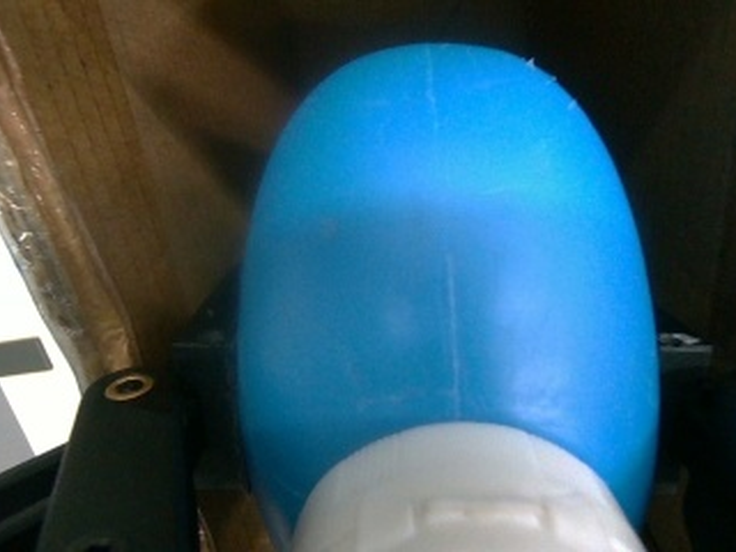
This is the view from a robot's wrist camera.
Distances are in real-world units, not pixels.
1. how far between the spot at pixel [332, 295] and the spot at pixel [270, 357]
Just about 1.2 cm.
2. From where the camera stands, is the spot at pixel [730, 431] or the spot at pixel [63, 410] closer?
The spot at pixel [730, 431] is nearer the lens.
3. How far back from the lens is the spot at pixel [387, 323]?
Looks like 6.2 cm.
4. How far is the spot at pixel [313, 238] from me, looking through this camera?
Depth: 6.7 cm.
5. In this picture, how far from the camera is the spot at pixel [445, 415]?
Approximately 6.0 cm.
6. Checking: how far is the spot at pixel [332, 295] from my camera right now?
About 6.4 cm from the camera.
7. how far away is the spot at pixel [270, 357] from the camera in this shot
6.7 cm or so.
